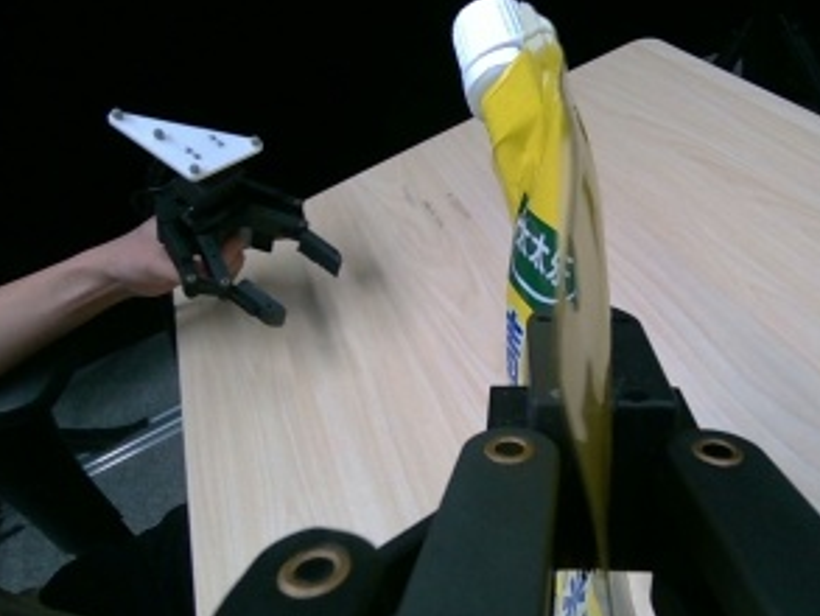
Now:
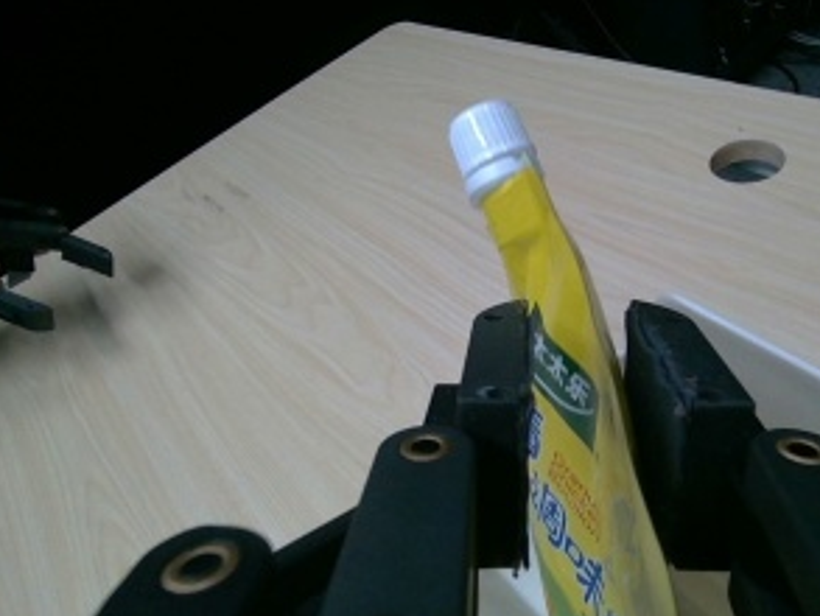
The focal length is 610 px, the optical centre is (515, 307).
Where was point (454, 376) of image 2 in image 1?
hidden
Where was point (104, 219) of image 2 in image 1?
[328, 199]
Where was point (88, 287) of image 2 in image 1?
[309, 274]
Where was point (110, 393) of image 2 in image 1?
[317, 406]
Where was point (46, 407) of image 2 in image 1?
[259, 398]
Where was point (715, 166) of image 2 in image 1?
out of view
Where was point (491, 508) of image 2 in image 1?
on the gripper
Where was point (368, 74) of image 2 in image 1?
[609, 97]
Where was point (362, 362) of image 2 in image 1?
hidden
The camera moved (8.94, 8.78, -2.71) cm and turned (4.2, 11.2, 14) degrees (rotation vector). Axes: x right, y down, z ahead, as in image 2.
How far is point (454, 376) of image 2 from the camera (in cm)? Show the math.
In image 1: hidden, so can't triangulate
Depth by eye ≈ 36.1 cm
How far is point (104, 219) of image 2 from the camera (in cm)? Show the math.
In image 1: (328, 199)
Lens distortion: small
Corrected for the turn = (328, 199) rotated by (-4.2, -11.2, -14) degrees = (173, 304)
Disparity in y = 304 - 219 = 85 px
Pixels from centre = 304 - 307 = -3 px
Depth = (focal length × move down - pixels from centre × move ahead) / disparity = (610 × 8.78 - (-3) × (-2.71)) / 85 = (5355.8 - 8.13) / 85 = 5347.67 / 85 = 62.9 cm
